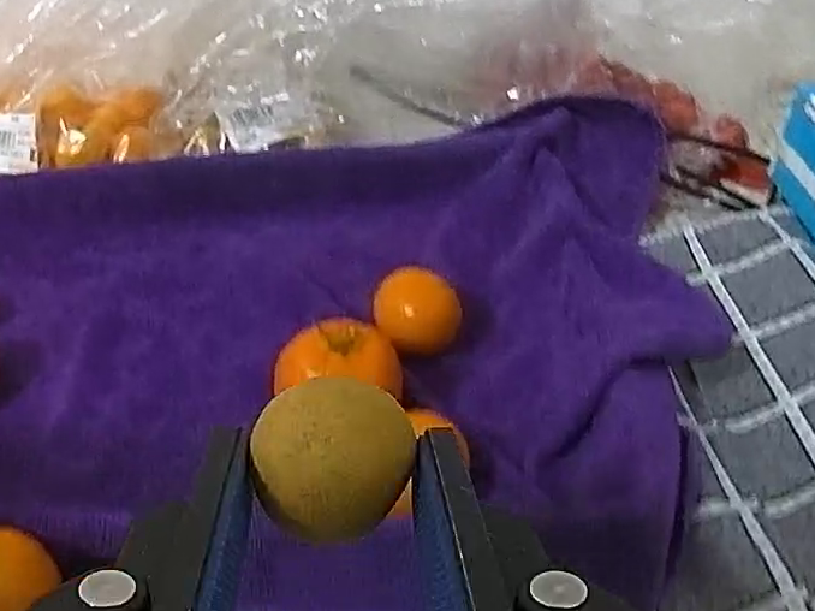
(1) Could you tell me whether the brown-green round fruit at 334,438 would fit into a gap 4.3 cm wide?
Solution: Yep.
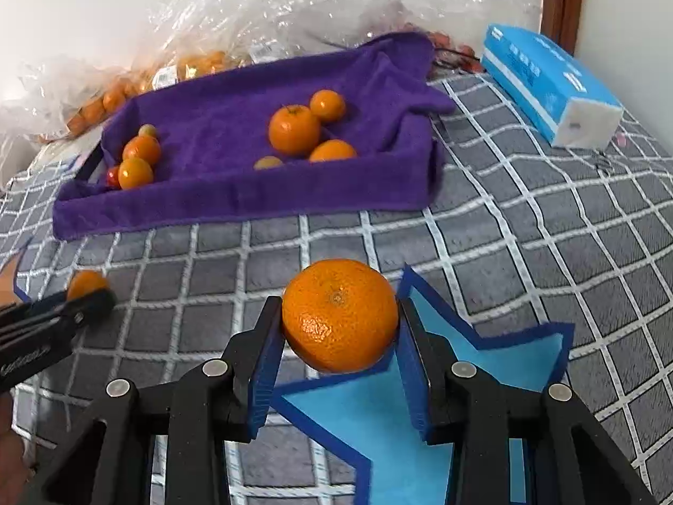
(2) Could you tell me whether the small orange at 340,311 would fit into a gap 7 cm wide?
Solution: Yep.
